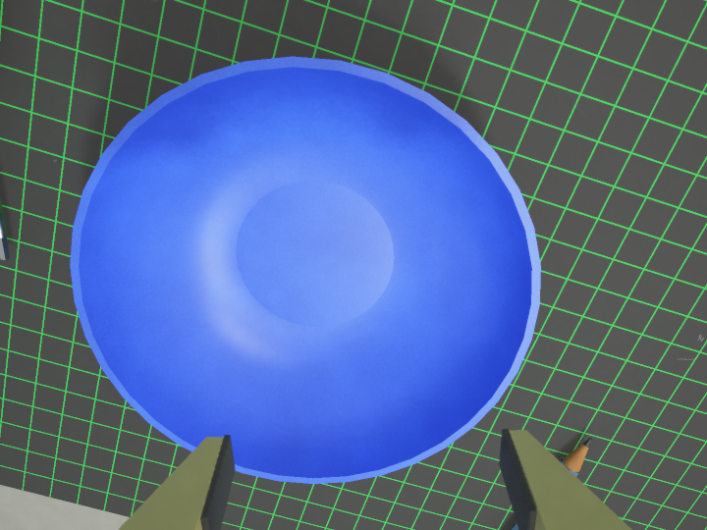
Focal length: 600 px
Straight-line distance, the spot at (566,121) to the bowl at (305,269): 5 inches.
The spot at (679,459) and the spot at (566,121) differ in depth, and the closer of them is the spot at (566,121).
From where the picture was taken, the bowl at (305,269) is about 10 inches away.
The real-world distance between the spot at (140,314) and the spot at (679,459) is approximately 10 inches.
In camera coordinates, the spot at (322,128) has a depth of 9 inches.
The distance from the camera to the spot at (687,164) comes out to 9 inches.
